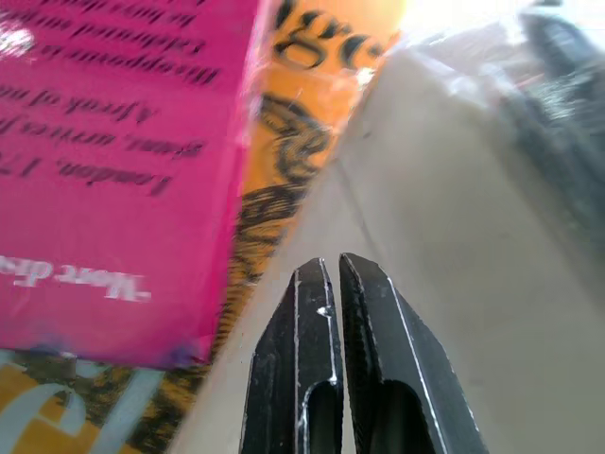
[request] Where along the depth axis is the spot at (135, 136), counting from the camera? A rough figure will do. Reply in plain English.
[reply] Its depth is about 8 centimeters.
[request] How far is the spot at (44, 268) to the pink cover at (114, 142)? A rough figure will do. Reply in plain English.
[reply] roughly 3 centimeters
[request] How far does the camera sit from the pink cover at (114, 142)? A rough figure will do. Reply in plain English.
[reply] Close to 8 centimeters.
[request] Does the spot at (44, 268) sit beyond the 3.9 centimeters mark from the camera? Yes or no?
[reply] Yes.
[request] Distance of the spot at (313, 358) from the lens? A rough figure will do. Reply in plain English.
[reply] I'd estimate 6 centimeters.
[request] How far is the spot at (295, 289) from the spot at (76, 209)? A rough figure will do. Reply in plain English.
[reply] It's about 5 centimeters.
[request] Can you measure the spot at (102, 305) to the spot at (313, 358)? A rough figure will do. Reply in plain English.
[reply] It comes to 4 centimeters.
[request] What's the depth to the spot at (76, 209)? A rough figure will do. Reply in plain English.
[reply] Its depth is about 8 centimeters.
